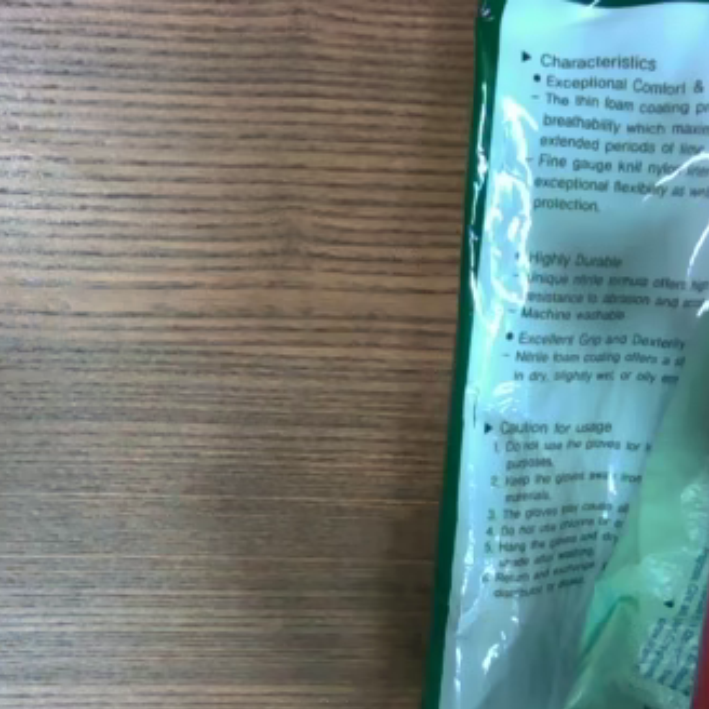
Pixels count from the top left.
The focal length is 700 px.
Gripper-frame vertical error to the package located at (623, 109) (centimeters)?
Move 6.3 cm up.
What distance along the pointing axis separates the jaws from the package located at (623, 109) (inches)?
2.5 in from the fingertips.
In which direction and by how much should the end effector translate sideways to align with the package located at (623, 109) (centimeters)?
Should be 4.8 cm right.
